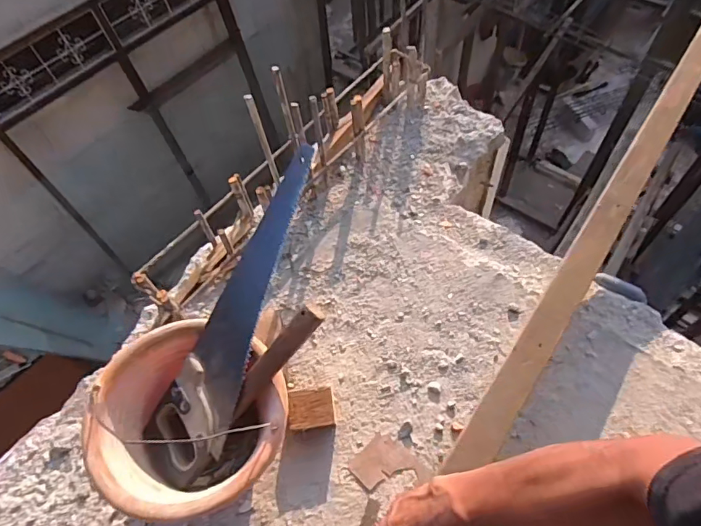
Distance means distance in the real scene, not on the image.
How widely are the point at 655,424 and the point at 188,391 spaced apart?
705 millimetres

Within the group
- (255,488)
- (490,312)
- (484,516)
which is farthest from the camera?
(490,312)

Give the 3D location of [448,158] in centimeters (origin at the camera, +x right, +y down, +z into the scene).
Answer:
(22.0, -23.4, 106.4)

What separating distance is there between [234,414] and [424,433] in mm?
302

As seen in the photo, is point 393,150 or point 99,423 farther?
point 393,150

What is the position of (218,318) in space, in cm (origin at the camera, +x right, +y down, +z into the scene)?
(-18.9, 7.9, 67.6)

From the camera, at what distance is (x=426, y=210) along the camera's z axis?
99.3 centimetres

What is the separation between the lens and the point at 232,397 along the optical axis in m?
0.652

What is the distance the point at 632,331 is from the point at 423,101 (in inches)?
27.08

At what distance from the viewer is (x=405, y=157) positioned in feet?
3.503

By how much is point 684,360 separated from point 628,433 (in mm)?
190

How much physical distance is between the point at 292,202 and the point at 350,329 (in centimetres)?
29.8

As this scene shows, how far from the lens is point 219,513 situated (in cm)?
70.8

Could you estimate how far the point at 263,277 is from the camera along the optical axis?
64.9 cm

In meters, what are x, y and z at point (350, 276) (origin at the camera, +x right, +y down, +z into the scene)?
(-0.001, 0.027, 0.906)

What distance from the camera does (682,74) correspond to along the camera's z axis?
3.094 feet

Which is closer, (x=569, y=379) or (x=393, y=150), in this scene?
(x=569, y=379)

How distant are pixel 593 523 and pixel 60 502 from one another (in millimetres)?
772

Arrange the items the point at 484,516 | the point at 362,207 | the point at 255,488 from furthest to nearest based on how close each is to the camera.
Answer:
the point at 362,207, the point at 255,488, the point at 484,516

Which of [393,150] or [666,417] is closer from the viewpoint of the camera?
[666,417]

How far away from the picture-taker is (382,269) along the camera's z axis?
90.7 cm

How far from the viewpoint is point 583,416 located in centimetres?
74.2

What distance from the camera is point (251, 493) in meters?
0.721
